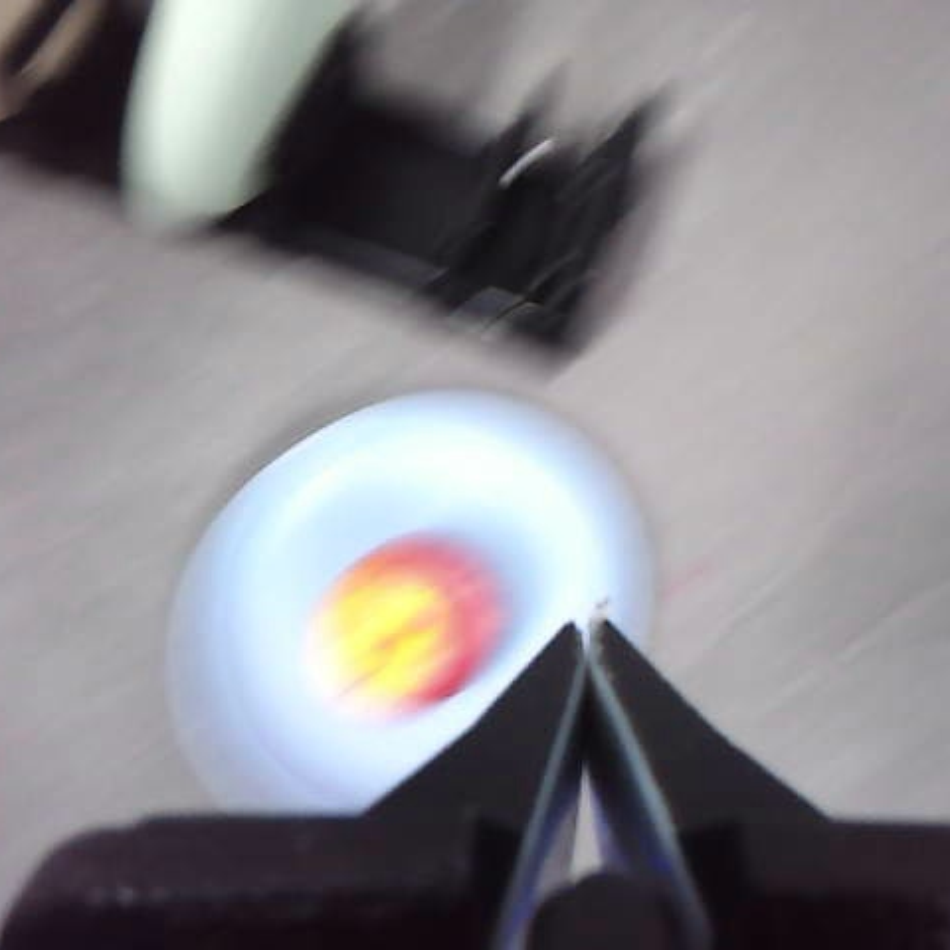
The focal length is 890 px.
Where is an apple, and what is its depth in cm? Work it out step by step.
Position in the image: (402, 624)
Edges: (369, 553), (442, 700)
Span in pixels = √((442 - 369)² + (700 - 553)²) = 164 px
Physical span ≈ 6.9 cm
Distance from the camera = focal length · physical span / span in pixels = 890 · 6.9 / 164 = 37.4 cm
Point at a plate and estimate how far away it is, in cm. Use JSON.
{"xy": [242, 616], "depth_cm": 42.5}
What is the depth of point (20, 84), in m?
0.453
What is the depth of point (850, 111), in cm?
55.4
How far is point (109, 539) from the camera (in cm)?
43.3
